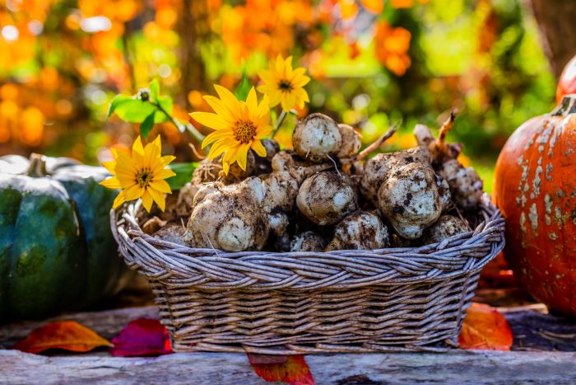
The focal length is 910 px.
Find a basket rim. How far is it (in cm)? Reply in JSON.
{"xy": [308, 263], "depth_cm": 77.1}
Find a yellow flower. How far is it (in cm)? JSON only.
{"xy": [234, 126], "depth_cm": 83.1}
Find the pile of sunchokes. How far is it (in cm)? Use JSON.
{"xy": [327, 194], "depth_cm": 81.3}
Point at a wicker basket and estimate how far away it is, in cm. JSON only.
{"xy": [312, 292], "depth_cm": 79.5}
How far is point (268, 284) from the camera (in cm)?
77.4
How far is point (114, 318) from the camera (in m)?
0.996
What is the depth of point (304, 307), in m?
0.805
